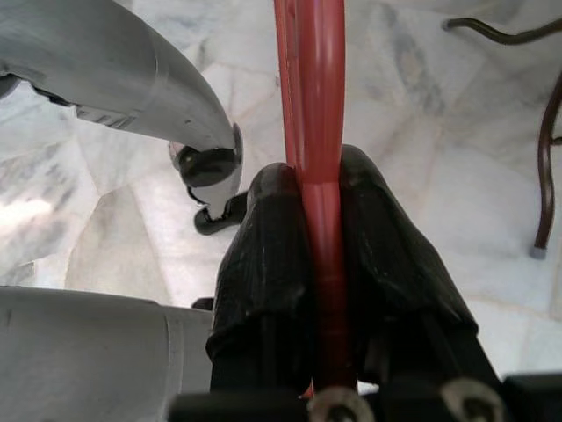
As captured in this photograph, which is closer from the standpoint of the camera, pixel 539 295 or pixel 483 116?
pixel 539 295

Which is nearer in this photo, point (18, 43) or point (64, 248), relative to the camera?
point (18, 43)

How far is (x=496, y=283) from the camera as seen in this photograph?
730mm

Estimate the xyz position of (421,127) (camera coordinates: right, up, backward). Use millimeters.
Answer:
(343, 185, -863)

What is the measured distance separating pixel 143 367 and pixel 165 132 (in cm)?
23.6

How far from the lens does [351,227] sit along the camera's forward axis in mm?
66

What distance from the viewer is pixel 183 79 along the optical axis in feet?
1.093

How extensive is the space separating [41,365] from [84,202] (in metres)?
0.861

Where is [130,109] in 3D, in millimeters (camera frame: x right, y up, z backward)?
(-129, 82, -308)

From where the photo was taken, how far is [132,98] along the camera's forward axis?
298 millimetres

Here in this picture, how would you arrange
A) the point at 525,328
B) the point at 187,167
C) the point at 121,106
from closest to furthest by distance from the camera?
the point at 121,106 → the point at 187,167 → the point at 525,328

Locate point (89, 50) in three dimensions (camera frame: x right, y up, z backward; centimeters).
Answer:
(-13.3, 10.7, -24.9)

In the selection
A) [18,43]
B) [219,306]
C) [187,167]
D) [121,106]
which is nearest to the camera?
[219,306]

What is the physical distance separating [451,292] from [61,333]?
7.25 inches

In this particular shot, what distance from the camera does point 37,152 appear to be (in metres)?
1.005

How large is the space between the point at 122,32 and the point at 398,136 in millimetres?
715

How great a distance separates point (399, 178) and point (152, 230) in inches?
23.65

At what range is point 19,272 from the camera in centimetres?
88.2

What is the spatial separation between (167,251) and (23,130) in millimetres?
616

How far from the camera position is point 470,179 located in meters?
0.822

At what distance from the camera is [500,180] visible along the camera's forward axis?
0.819 metres

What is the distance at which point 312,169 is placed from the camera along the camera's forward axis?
0.070 metres

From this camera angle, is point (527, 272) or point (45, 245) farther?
point (45, 245)
